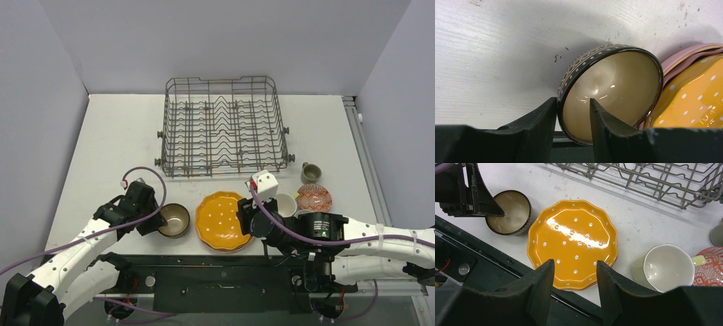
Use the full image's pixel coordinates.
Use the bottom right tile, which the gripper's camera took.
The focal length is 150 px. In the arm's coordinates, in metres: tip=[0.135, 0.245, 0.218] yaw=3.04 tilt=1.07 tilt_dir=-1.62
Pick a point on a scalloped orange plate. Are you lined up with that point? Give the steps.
Scalloped orange plate: at (572, 230)
Going straight down, the gripper lands at: (584, 267)
Gap right in the image ≈ -0.025 m
Gap up in the image ≈ 0.082 m
Image right, in the arm's axes = (cos(yaw), sin(yaw)) = (cos(3.04), sin(3.04)) = (-0.995, 0.101)
Image up, in the arm's axes = (-sin(yaw), cos(yaw)) = (-0.101, -0.995)
Move = gap right * image right + gap up * image up = -0.025 * (-0.995, 0.101) + 0.082 * (-0.101, -0.995) = (0.017, -0.084) m
Goal = tip + move = (0.135, 0.245) + (0.017, -0.084) = (0.152, 0.161) m
Length of the move = sqrt(0.017^2 + (-0.084)^2) = 0.086 m
Lined up (within 0.02 m)? 0.086 >= 0.02, so no
